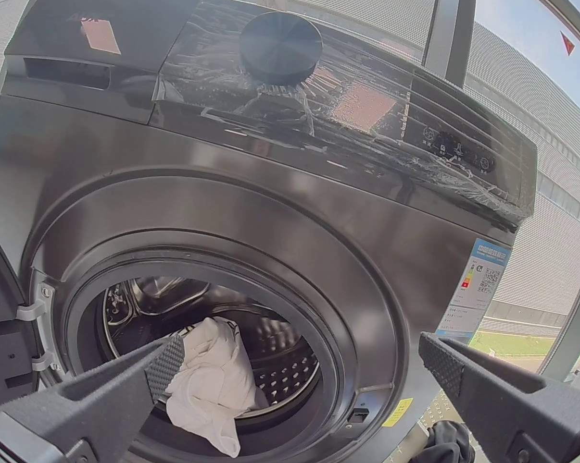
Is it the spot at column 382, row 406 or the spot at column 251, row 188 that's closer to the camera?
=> the spot at column 251, row 188
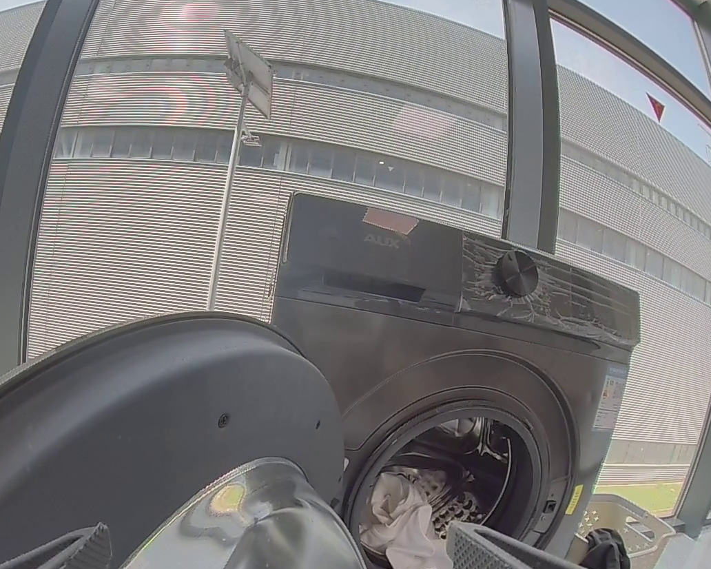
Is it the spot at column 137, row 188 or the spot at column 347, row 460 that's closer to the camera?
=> the spot at column 347, row 460
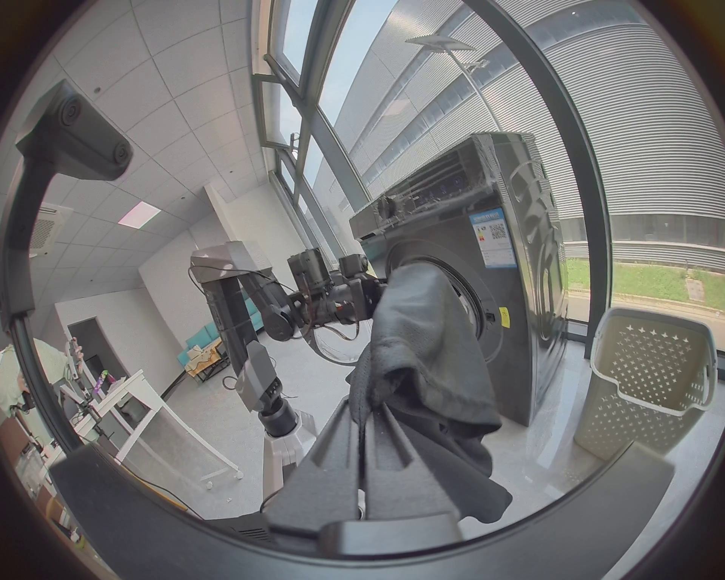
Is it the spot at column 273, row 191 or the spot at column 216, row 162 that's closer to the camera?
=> the spot at column 216, row 162
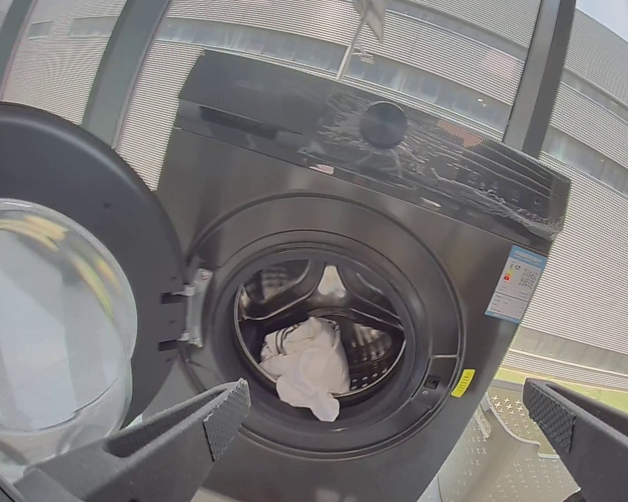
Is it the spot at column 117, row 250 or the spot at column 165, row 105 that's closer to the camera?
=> the spot at column 117, row 250
